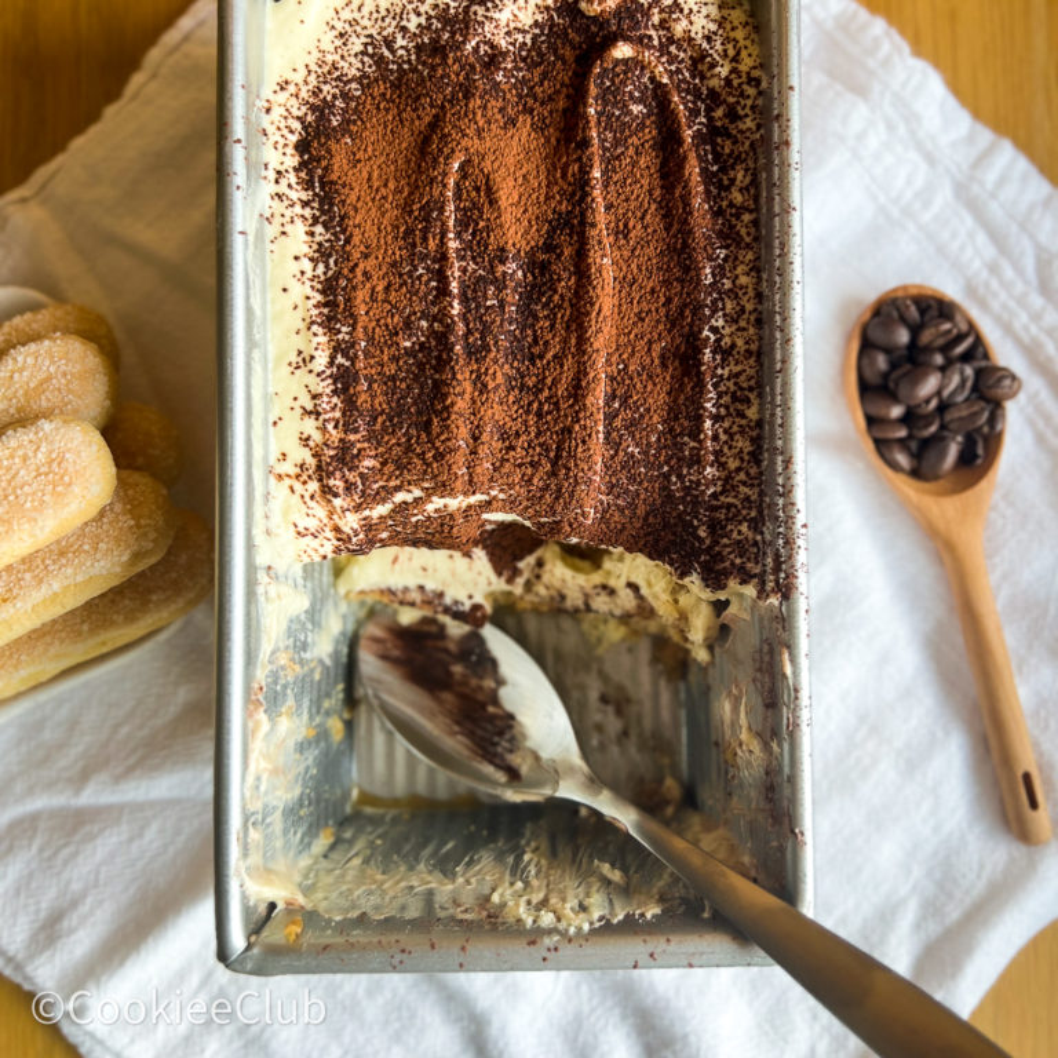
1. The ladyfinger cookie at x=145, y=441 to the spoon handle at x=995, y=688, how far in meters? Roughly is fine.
0.22
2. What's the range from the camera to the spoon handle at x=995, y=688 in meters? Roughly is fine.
0.36
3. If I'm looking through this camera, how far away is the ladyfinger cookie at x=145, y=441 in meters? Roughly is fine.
0.34
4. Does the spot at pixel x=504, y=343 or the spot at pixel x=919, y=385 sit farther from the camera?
spot at pixel x=919, y=385
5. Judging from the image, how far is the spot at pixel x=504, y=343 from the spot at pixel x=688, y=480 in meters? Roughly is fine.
0.05
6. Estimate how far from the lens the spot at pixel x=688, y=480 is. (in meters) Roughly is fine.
0.31
